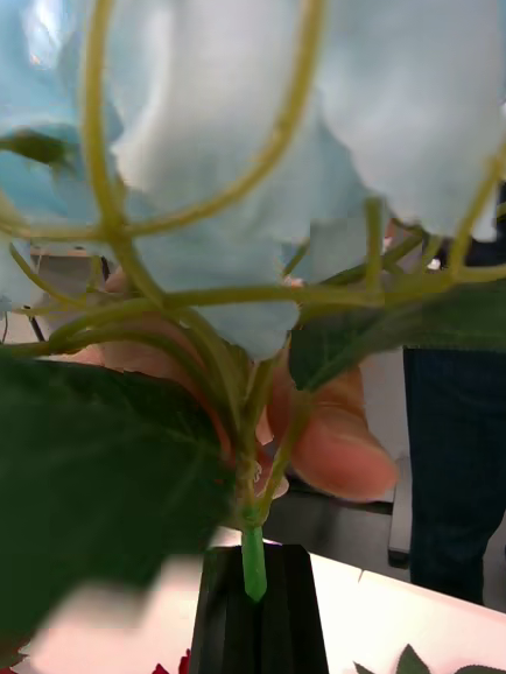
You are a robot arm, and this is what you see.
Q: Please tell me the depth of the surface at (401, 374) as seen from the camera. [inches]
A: 77.3 inches
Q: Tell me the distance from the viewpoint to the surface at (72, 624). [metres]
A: 0.485 metres
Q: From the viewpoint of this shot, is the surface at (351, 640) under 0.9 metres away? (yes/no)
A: yes
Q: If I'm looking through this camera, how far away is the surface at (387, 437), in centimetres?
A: 166.3 centimetres
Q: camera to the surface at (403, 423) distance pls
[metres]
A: 1.708 metres
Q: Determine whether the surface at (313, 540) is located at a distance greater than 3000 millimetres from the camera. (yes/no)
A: no
